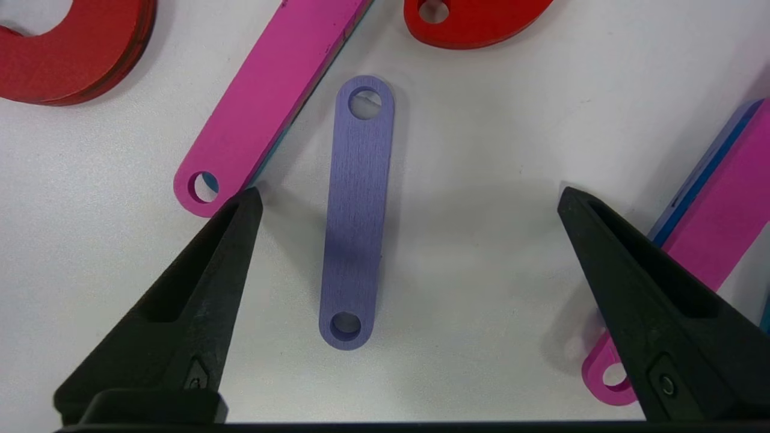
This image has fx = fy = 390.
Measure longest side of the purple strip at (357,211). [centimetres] 8.8 centimetres
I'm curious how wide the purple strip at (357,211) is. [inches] 0.7 inches
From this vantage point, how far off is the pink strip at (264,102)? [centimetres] 11.8 centimetres
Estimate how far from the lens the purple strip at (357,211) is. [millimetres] 122 millimetres
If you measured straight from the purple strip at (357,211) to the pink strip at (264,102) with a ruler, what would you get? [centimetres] 4.4 centimetres
